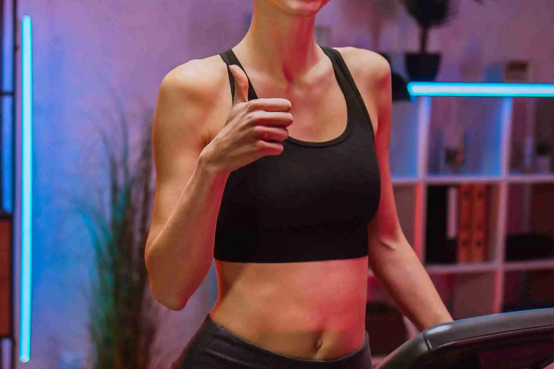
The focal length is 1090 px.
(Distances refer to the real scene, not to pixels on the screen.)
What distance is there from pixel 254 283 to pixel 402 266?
26 centimetres

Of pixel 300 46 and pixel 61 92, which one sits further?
pixel 61 92

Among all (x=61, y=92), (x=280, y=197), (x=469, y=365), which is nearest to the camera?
(x=469, y=365)

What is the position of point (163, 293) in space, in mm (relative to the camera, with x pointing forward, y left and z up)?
(1468, 154, -147)

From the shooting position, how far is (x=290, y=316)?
150cm

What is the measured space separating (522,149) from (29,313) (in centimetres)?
224

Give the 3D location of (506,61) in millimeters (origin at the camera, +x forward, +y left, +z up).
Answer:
(4608, -965, 517)

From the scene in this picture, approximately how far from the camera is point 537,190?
15.6ft

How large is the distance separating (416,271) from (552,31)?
11.0 feet

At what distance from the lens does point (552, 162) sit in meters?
4.68

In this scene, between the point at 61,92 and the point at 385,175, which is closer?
the point at 385,175

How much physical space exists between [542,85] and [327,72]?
2.83 meters

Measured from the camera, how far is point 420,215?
424 cm

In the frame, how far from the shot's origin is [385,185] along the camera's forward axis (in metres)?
1.64

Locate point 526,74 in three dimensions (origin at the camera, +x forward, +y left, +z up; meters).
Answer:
(4.45, -1.01, 0.45)

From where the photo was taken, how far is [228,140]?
1.30 metres

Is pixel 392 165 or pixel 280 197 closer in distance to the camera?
pixel 280 197

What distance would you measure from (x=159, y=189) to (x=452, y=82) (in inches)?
111

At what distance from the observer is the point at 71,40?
157 inches

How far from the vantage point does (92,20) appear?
401 cm

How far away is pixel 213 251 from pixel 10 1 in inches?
106

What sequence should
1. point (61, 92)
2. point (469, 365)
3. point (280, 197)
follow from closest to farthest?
point (469, 365) < point (280, 197) < point (61, 92)

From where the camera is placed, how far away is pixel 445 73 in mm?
4571
